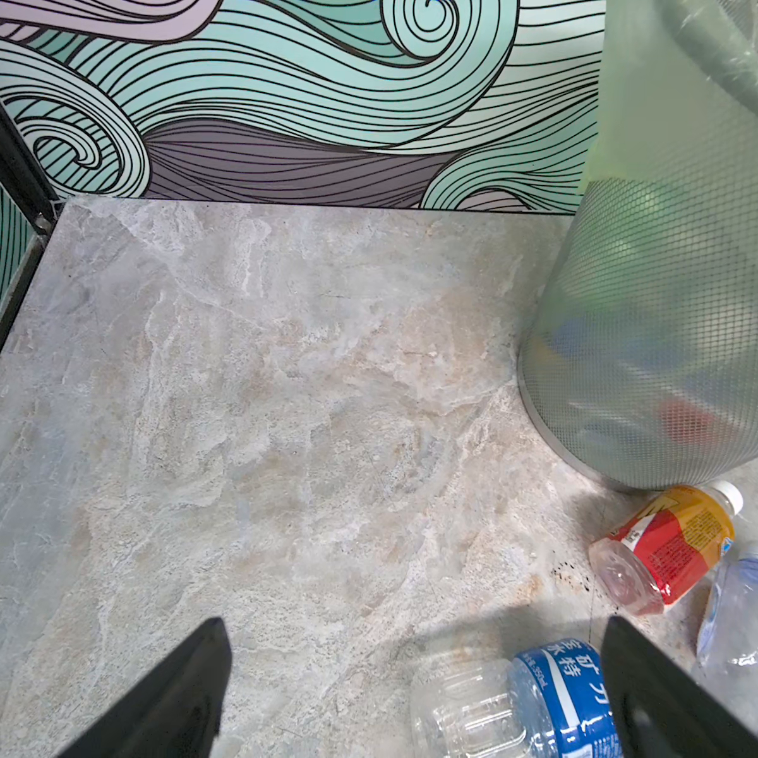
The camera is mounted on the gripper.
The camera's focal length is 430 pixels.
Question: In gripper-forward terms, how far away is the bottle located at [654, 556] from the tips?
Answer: 15.5 cm

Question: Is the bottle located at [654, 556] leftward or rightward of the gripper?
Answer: right

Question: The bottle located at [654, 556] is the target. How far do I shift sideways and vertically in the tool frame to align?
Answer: 16.8 cm right, 14.9 cm down

